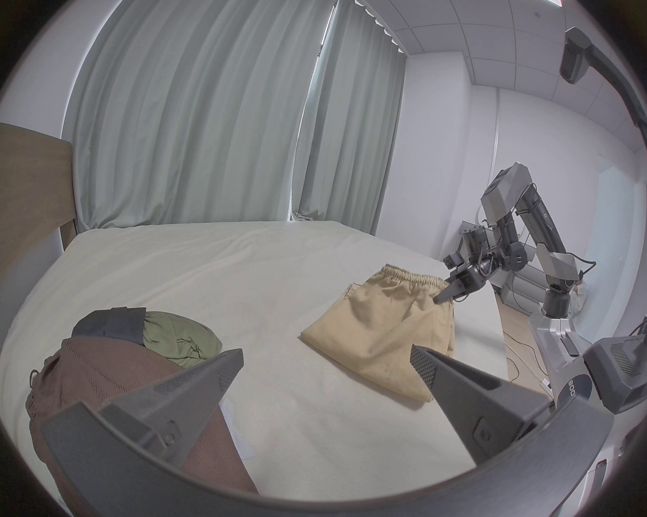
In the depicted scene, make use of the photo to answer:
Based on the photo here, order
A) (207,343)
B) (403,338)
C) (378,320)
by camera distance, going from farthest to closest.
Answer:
(378,320)
(403,338)
(207,343)

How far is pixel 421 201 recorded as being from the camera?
6.268ft

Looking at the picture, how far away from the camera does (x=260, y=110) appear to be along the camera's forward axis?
3.024ft

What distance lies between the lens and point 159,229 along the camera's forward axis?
0.72 meters

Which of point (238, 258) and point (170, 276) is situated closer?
point (170, 276)

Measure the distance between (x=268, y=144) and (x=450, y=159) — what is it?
76.55 inches

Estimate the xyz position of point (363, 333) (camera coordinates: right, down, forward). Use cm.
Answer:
(7.4, 13.9, 31.1)

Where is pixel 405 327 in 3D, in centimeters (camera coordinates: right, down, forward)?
(14.1, 11.7, 27.8)

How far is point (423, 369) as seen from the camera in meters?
0.08

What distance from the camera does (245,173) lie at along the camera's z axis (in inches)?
42.03

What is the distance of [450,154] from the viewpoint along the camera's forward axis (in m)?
1.61

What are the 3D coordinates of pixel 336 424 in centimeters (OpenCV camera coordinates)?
(1.7, 21.9, 18.1)

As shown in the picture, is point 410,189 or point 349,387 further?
point 410,189

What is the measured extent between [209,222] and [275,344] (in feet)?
3.49

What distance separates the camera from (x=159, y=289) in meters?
0.33

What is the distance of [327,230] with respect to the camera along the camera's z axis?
1.32 metres

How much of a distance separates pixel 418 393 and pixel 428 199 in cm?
217.8

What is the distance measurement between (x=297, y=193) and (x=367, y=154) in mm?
970

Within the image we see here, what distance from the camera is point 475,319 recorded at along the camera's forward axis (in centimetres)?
46.2

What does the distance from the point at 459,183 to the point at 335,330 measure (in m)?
2.70

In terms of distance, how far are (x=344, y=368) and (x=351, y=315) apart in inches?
4.29

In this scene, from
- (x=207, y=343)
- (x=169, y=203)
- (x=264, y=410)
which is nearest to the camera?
(x=264, y=410)
